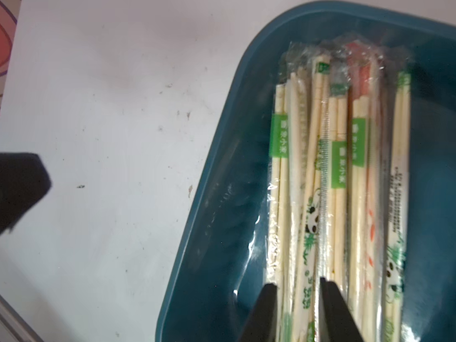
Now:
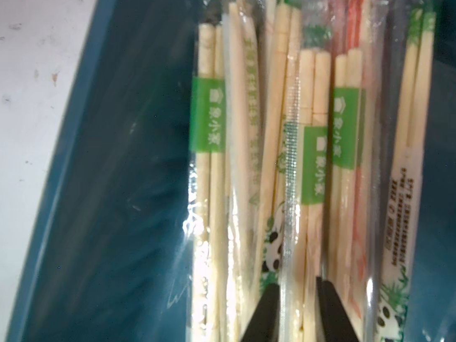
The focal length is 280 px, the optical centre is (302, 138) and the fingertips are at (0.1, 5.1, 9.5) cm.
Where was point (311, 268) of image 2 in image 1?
[338, 230]
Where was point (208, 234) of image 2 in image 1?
[278, 208]
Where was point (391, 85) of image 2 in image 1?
[389, 116]
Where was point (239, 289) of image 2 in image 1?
[293, 244]
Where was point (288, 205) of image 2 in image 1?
[322, 191]
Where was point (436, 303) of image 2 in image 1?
[433, 269]
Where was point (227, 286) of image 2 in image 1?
[288, 238]
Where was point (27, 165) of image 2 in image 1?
[168, 169]
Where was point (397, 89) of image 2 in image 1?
[392, 118]
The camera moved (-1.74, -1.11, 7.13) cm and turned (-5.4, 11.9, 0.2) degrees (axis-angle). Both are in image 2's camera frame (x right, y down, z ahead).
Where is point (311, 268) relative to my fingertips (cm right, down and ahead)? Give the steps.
Match in image 1: (338, 230)
Lens distortion: small
Corrected for the turn = (338, 230) rotated by (5.4, -11.9, -0.2) degrees = (280, 201)
Shift in y = 201 − 268 = -67 px
Pixels from centre = 201 − 138 = 63 px
Depth = (focal length × move down − pixels from centre × move ahead) ÷ shift = (280 × (-1.11) − 63 × 7.13) ÷ (-67) = (-310.8 − 449.19) ÷ (-67) = -759.99 ÷ (-67) = 11.3 cm
Right of the camera ≈ 0.4 cm
Down from the camera ≈ 4.9 cm
Offset = (right, down, depth) − fingertips = (0.4, 4.9, 11.3) − (0.1, 5.1, 9.5) = (0.3, -0.2, 1.8) cm
If I closed now, would that point be between the fingertips? no
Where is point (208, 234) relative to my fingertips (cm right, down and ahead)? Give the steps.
Match in image 1: (278, 208)
Lens distortion: small
Corrected for the turn = (278, 208) rotated by (5.4, -11.9, -0.2) degrees = (219, 183)
Shift in y = 183 − 234 = -51 px
Pixels from centre = 183 − 138 = 45 px
Depth = (focal length × move down − pixels from centre × move ahead) ÷ shift = (280 × (-1.11) − 45 × 7.13) ÷ (-51) = (-310.8 − 320.85) ÷ (-51) = -631.65 ÷ (-51) = 12.4 cm
Right of the camera ≈ -4.2 cm
Down from the camera ≈ 3.9 cm
Offset = (right, down, depth) − fingertips = (-4.2, 3.9, 12.4) − (0.1, 5.1, 9.5) = (-4.3, -1.2, 2.9) cm
If I closed now, would that point be between the fingertips? no
